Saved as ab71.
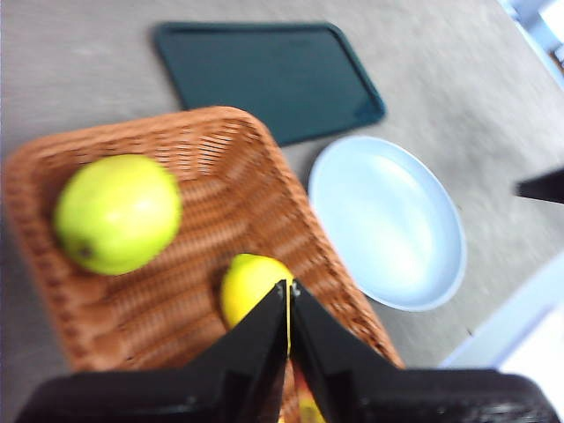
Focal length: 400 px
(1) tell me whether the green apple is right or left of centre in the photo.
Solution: left
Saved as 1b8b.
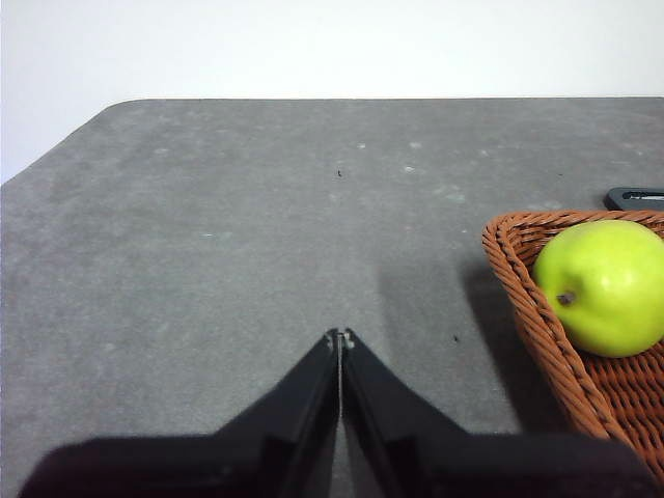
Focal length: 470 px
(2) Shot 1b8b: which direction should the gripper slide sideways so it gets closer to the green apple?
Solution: right
